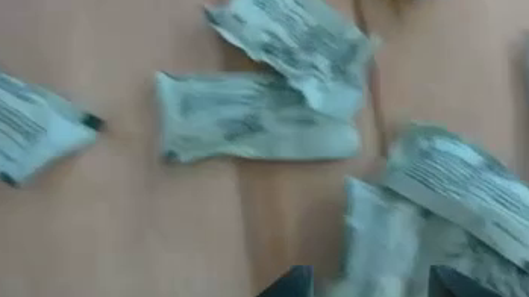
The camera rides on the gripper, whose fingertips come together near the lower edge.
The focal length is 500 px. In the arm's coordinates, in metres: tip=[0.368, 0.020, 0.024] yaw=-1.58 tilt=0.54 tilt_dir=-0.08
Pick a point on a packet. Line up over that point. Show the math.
Packet: pixel (275, 21)
Spot straight below the gripper: (368, 293)
Offset right in the picture ~ -0.027 m
Offset up in the picture ~ 0.081 m
Picture right, in the arm's axes = (cos(yaw), sin(yaw)) = (cos(-1.58), sin(-1.58)) = (-0.009, -1.000)
Picture up, in the arm's axes = (-sin(yaw), cos(yaw)) = (1.000, -0.009)
Move = offset right * picture right + offset up * picture up = -0.027 * (-0.009, -1.000) + 0.081 * (1.000, -0.009) = (0.081, 0.026) m
Goal = tip + move = (0.368, 0.020) + (0.081, 0.026) = (0.449, 0.046) m
Distance to move = sqrt(0.081**2 + 0.026**2) = 0.085 m
Lined up before moving (within 0.02 m)? 0.085 >= 0.02, so no
